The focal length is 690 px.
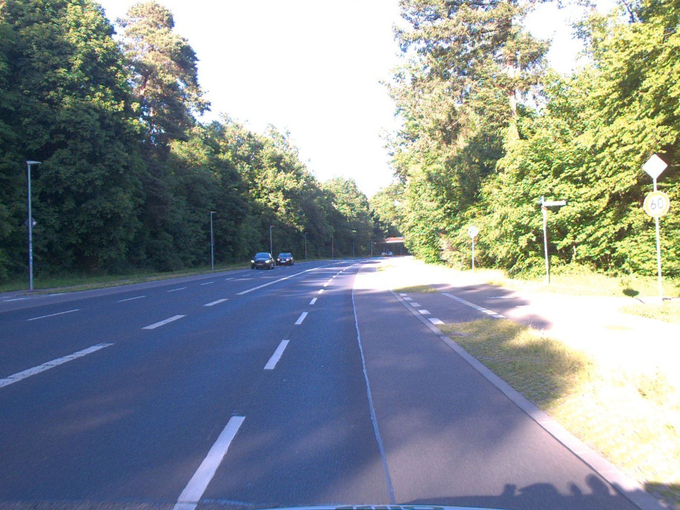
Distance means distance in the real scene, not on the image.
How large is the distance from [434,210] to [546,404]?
45.7 m

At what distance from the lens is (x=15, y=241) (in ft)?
114

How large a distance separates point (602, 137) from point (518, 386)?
63.3ft

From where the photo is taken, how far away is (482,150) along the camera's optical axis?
52.7 metres

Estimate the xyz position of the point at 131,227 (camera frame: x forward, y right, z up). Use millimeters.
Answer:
(42845, -12920, 1628)

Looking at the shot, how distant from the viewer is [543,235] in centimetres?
3132

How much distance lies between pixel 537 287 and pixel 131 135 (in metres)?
24.8

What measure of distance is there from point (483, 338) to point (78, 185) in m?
30.1

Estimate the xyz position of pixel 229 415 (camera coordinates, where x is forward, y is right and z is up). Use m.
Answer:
(6.54, -1.05, -1.44)

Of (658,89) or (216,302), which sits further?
(658,89)

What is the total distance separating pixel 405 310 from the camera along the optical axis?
62.6 ft

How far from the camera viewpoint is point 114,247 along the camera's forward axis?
135ft

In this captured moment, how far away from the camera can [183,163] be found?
240 feet

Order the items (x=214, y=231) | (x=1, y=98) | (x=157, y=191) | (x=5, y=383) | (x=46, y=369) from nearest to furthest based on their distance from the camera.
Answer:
(x=5, y=383) < (x=46, y=369) < (x=1, y=98) < (x=157, y=191) < (x=214, y=231)

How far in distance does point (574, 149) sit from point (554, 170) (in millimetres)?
1652

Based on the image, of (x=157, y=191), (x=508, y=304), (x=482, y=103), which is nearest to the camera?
(x=508, y=304)

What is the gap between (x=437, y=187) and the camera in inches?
2063

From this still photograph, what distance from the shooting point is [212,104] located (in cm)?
7127

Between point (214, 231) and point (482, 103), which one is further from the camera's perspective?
point (214, 231)

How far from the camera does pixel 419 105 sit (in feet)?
135

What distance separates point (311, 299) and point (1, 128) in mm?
21532

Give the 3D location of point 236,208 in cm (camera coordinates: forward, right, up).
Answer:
(7472, -1118, 477)

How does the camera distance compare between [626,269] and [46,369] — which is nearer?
[46,369]
